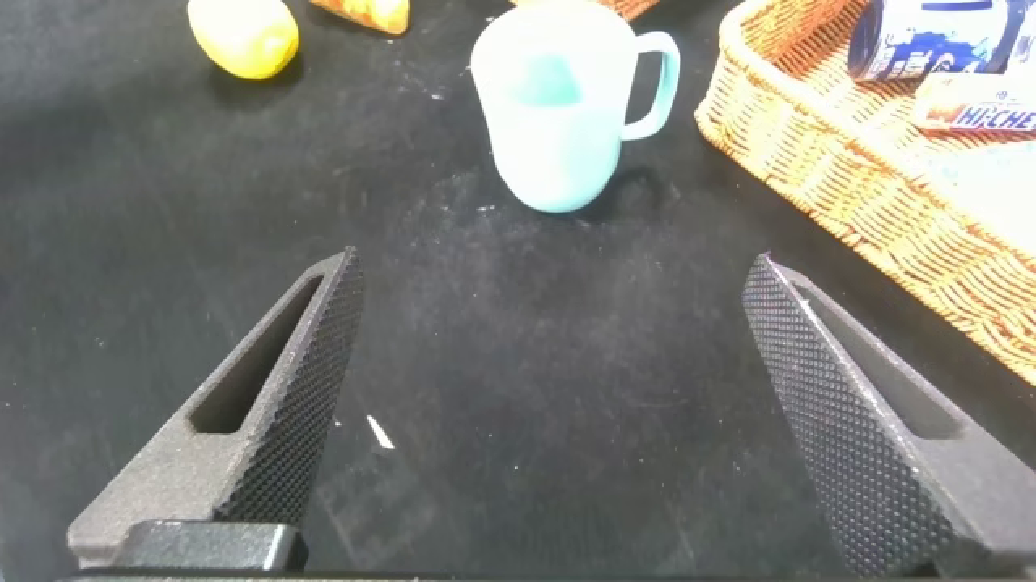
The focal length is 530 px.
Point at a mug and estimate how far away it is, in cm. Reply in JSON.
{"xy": [559, 49], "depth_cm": 28.7}
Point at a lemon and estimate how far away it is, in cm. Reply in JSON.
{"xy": [246, 29], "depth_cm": 36.3}
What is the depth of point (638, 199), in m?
0.327
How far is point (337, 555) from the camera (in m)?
0.256
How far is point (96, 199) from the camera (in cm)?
36.6
